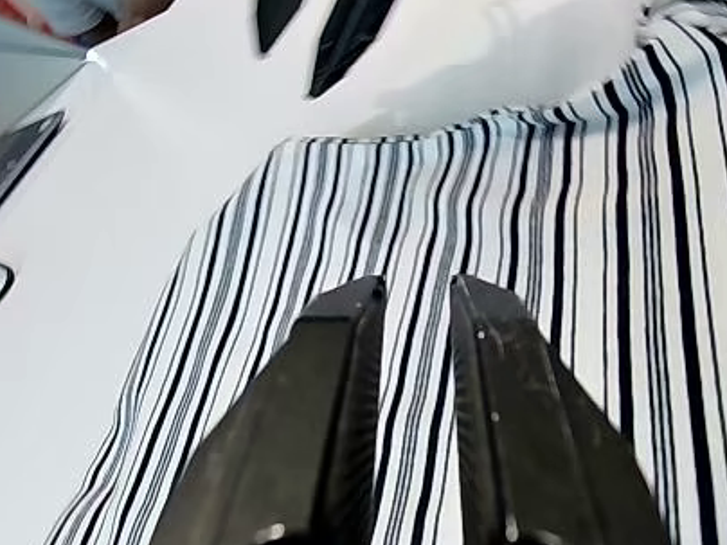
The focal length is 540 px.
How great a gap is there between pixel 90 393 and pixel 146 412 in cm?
5.9

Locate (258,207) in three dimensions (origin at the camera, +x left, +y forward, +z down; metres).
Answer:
(0.062, 0.338, -0.039)

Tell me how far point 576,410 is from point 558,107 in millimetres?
213

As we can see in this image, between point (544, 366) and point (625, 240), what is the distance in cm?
14.0

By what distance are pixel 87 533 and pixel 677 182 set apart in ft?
0.943

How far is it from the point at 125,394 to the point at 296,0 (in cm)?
21.7

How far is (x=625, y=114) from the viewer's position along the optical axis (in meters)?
0.215

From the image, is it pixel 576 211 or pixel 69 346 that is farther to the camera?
pixel 69 346

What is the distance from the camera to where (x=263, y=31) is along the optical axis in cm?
26.3

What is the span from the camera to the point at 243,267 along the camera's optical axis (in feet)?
1.026

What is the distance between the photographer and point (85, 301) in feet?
1.302

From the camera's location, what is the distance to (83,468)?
11.48 inches

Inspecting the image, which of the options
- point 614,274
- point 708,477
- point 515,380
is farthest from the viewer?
point 614,274

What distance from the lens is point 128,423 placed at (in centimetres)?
29.2

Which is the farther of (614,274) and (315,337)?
(614,274)

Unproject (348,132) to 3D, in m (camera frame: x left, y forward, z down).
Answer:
(0.009, 0.332, -0.085)

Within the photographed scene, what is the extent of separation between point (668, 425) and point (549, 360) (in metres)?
0.105

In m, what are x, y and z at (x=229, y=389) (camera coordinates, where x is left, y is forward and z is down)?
(0.061, 0.262, 0.054)

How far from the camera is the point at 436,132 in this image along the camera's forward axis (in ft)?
0.934

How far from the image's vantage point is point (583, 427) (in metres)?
0.059

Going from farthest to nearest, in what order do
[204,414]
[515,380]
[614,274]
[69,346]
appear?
[69,346], [204,414], [614,274], [515,380]

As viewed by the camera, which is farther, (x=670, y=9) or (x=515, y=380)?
(x=670, y=9)

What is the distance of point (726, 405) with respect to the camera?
0.139 meters
